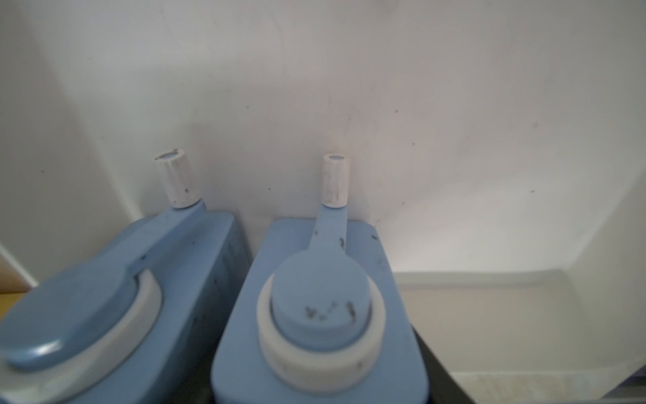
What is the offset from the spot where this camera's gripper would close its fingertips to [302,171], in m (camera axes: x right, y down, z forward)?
(-0.007, -0.061, 0.009)

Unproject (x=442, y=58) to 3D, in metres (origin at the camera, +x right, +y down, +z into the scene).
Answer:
(0.046, -0.046, 0.082)

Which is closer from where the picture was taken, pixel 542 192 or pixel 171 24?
pixel 171 24

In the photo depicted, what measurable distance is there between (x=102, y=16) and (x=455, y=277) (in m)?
0.201

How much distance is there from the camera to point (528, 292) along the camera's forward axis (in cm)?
14.2

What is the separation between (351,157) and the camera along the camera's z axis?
100 mm

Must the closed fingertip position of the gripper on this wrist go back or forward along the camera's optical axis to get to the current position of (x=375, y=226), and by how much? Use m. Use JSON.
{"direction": "forward", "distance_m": 0.024}

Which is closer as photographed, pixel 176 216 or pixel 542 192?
pixel 176 216

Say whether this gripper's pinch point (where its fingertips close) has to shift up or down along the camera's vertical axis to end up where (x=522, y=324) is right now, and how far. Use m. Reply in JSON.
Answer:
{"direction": "down", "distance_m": 0.020}

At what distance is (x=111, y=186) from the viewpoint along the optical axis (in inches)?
4.25

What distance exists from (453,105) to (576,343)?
0.471 ft

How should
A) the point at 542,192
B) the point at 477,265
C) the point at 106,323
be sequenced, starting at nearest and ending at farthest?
the point at 106,323
the point at 542,192
the point at 477,265

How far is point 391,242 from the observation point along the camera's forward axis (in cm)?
12.5

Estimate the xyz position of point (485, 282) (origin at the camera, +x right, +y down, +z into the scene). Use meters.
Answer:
(0.108, 0.052, 0.143)

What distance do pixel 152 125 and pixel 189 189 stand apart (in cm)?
3.1

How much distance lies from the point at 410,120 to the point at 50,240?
0.492 ft

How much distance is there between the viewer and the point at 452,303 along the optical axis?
138 millimetres

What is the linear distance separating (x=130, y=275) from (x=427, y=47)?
4.78 inches

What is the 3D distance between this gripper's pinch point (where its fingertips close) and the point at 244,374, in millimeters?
46

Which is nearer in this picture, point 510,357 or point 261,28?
point 261,28

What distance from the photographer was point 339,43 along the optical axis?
80mm

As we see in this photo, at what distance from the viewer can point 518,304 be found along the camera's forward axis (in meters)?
0.138

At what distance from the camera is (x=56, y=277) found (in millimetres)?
65

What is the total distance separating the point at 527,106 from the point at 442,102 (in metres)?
0.035

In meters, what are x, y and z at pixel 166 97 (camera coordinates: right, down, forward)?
(-0.058, -0.035, 0.088)

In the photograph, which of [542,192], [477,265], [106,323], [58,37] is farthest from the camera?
[477,265]

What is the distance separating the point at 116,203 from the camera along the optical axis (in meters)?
0.112
